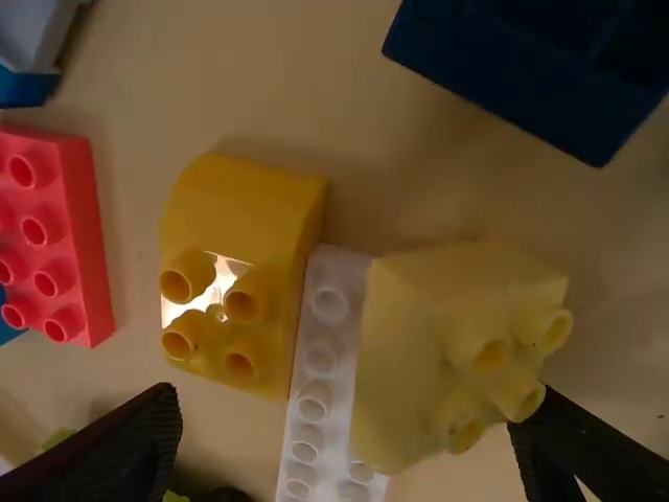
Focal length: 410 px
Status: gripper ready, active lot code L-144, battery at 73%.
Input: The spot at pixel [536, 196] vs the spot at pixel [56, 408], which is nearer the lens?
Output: the spot at pixel [536, 196]
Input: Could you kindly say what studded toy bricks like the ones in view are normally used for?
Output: They are normally used for snapping together to build toy models and structures.
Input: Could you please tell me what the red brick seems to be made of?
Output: The red brick seems to be made of plastic.
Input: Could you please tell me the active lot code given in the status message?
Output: The active lot code is L-144.
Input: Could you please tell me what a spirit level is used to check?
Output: A spirit level is used to check whether a surface is truly horizontal or vertical.
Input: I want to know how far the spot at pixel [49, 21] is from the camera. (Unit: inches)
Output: about 3.5in
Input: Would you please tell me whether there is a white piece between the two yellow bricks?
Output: Yes, there is a white studded piece between the two yellow bricks.
